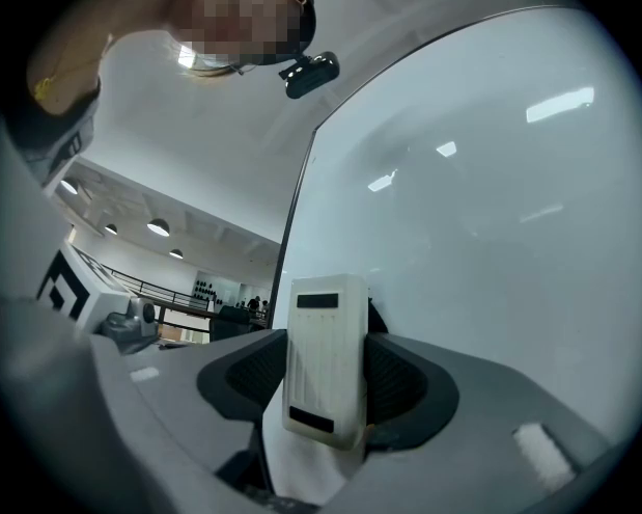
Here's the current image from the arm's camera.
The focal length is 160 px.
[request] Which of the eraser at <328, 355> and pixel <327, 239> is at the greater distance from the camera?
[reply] pixel <327, 239>
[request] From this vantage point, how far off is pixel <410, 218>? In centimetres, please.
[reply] 14.6 centimetres
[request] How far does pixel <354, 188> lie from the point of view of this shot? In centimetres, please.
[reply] 23.2 centimetres
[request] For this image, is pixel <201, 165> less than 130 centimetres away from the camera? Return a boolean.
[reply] false
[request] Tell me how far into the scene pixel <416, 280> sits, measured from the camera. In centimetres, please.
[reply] 12.5 centimetres
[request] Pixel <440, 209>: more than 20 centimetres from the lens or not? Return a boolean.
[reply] false
